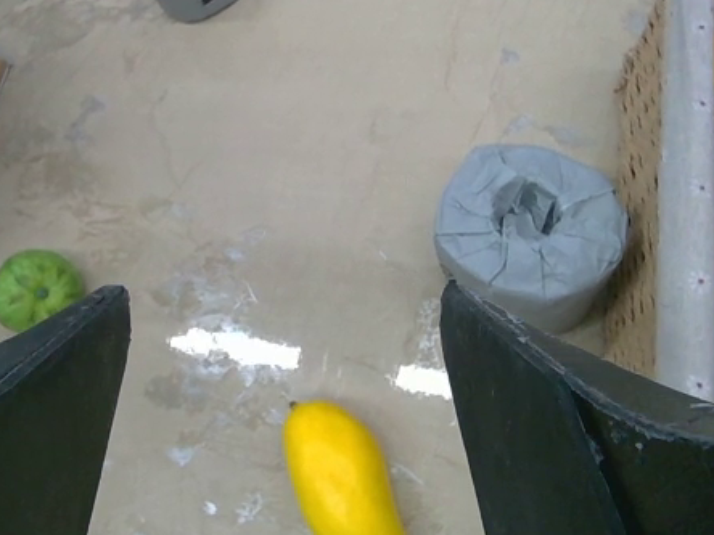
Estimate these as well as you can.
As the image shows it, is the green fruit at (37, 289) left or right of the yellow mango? Left.
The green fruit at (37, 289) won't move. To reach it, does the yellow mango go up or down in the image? Up.
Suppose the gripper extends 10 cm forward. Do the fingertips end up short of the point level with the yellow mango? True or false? False.
